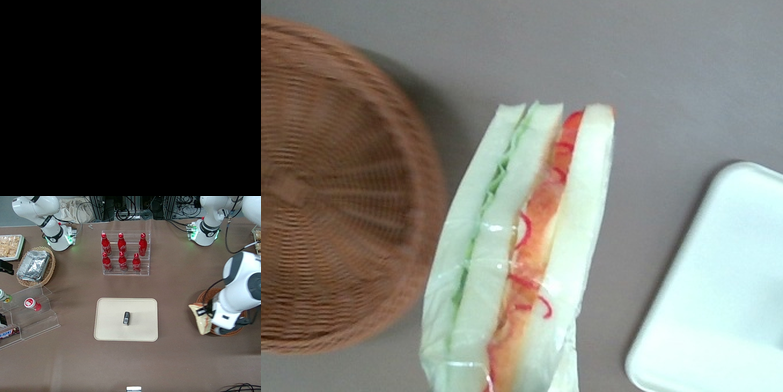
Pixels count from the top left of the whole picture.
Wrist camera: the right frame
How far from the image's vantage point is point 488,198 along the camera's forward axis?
5.61 inches

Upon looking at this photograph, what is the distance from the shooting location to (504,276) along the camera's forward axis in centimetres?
12.7

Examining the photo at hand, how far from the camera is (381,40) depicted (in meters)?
0.404

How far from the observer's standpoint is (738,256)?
44.2 cm

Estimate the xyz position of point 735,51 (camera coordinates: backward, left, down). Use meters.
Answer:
(-0.394, -0.196, -0.132)

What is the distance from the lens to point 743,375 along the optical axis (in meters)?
0.476

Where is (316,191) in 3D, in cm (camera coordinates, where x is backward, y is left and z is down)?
(-42.9, 18.9, -0.4)

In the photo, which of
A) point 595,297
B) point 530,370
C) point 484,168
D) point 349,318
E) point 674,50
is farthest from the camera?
point 595,297

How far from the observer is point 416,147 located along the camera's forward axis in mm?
374

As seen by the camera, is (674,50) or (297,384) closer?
(674,50)

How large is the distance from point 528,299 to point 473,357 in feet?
0.069

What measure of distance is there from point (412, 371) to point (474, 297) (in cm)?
41.2

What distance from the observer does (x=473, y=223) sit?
0.138 meters

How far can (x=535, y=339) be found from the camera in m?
0.121

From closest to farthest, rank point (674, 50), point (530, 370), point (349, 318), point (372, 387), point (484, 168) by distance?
point (530, 370), point (484, 168), point (674, 50), point (349, 318), point (372, 387)

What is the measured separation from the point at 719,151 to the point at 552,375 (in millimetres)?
358

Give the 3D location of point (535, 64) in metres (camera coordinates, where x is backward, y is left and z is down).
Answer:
(-0.405, -0.012, -0.119)

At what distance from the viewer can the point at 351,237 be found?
0.440m

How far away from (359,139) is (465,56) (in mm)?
120

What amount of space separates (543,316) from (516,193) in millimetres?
39

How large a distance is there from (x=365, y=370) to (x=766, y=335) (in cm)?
43.1

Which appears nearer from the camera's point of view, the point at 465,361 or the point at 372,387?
the point at 465,361

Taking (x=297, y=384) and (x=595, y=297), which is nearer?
(x=595, y=297)
